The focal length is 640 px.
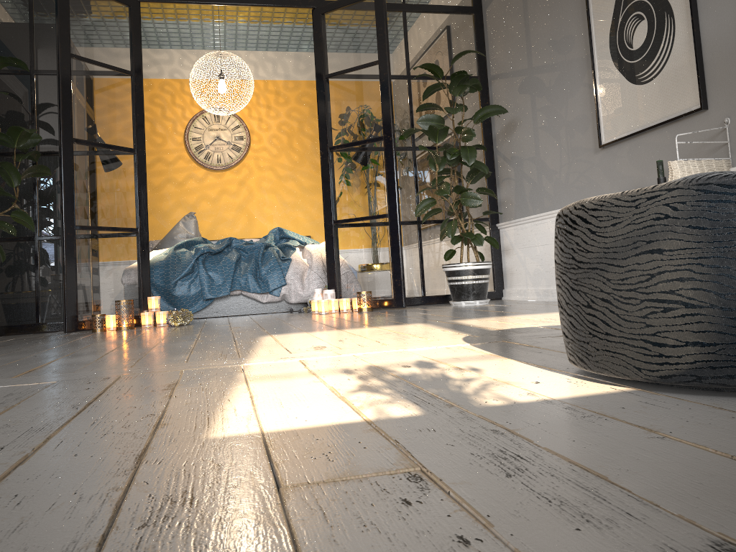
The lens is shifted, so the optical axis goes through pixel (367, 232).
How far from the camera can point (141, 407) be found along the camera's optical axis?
3.92 ft

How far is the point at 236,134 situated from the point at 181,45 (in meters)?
1.15

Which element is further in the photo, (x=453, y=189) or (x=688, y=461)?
(x=453, y=189)

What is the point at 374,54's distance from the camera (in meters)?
4.57

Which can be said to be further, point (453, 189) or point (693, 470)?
point (453, 189)

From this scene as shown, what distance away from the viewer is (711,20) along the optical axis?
9.30ft

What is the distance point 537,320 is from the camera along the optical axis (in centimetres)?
270

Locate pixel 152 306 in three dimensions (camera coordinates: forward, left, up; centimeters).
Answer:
(405, 137, -47)

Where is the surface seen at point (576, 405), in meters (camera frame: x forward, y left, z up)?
(0.98, -0.32, -0.27)

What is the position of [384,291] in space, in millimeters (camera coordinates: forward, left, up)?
(4471, -119, -414)

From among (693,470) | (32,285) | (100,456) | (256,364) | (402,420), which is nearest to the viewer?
(693,470)

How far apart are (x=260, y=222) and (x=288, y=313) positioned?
8.58 feet

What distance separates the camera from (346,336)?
8.10ft

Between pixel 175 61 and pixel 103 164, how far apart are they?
11.2 ft

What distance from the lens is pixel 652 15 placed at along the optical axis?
3.17 meters

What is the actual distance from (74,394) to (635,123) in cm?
298

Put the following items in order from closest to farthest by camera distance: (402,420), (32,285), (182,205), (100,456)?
(100,456), (402,420), (32,285), (182,205)

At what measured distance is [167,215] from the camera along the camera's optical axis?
23.2 feet

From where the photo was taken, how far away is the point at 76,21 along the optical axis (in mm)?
4128

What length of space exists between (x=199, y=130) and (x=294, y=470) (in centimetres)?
684

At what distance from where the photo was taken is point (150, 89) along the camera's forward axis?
7136 millimetres

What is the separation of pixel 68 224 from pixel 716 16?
369cm

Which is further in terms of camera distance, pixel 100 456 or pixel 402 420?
pixel 402 420
